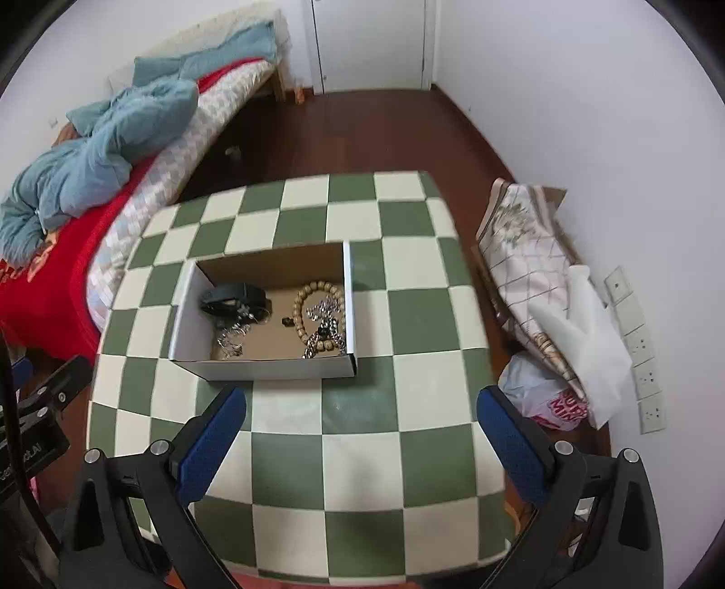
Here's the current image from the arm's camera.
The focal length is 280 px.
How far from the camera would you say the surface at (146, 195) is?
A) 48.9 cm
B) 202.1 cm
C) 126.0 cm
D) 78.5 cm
A) 48.9 cm
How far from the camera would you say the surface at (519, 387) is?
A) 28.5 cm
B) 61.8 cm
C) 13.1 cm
B) 61.8 cm
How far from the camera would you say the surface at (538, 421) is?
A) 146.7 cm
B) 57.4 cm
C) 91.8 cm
B) 57.4 cm
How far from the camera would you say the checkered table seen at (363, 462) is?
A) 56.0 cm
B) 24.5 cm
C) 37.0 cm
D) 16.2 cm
B) 24.5 cm
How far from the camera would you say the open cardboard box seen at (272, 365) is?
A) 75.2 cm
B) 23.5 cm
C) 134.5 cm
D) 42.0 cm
B) 23.5 cm
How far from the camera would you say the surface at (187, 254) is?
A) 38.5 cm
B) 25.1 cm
A) 38.5 cm
